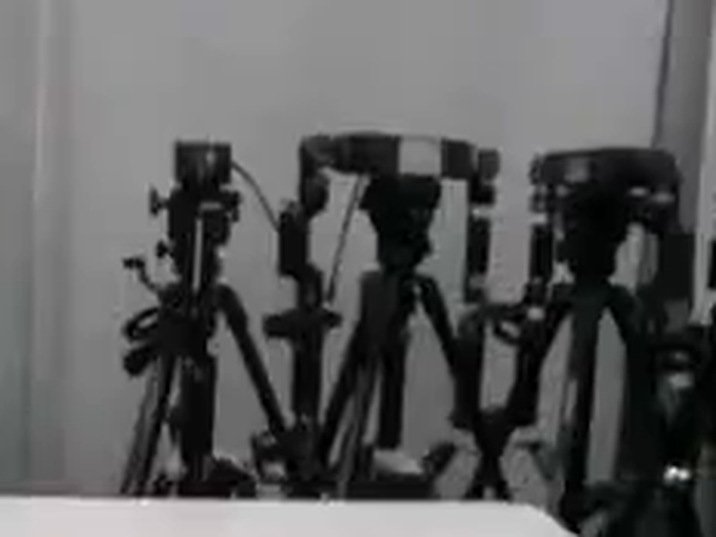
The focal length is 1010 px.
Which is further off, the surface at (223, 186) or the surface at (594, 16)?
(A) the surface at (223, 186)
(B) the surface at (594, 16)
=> B
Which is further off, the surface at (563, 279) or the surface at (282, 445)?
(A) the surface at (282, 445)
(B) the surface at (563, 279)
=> B
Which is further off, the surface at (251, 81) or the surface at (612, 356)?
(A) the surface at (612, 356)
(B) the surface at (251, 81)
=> B
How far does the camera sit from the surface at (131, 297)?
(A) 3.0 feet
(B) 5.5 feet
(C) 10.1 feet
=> B
